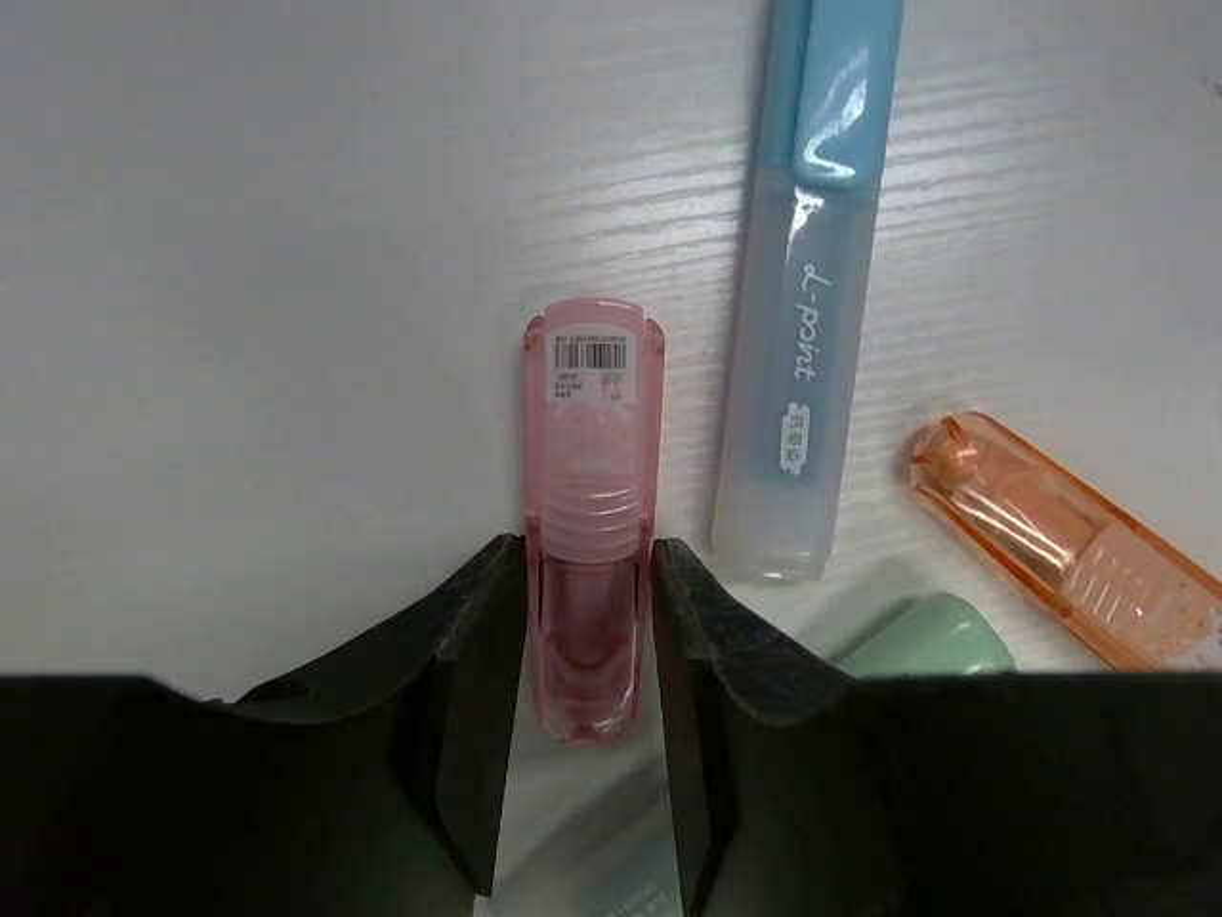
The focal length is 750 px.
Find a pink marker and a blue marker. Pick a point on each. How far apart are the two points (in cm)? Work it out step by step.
Pink marker: pixel (596, 354), depth ~ 13.3 cm
Blue marker: pixel (833, 52), depth ~ 13.0 cm
Gap across the image ~ 6.7 cm
Depth gap = 13.3 - 13.0 = 0.3 cm
Straight-line distance = sqrt(gap across the image**2 + depth gap**2) = sqrt(6.7**2 + 0.3**2) = 6.7 cm
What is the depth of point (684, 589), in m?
0.11
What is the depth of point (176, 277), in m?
0.14
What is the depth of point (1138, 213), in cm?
14.8
